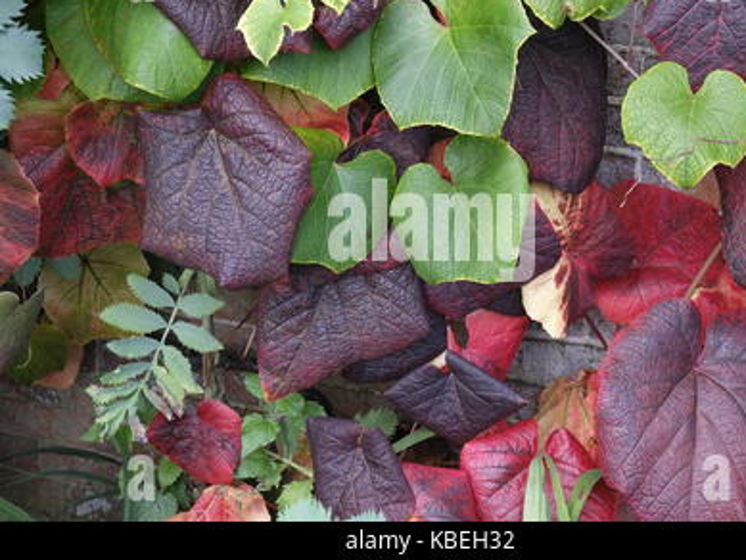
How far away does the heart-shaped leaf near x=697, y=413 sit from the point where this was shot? About 1.99 m
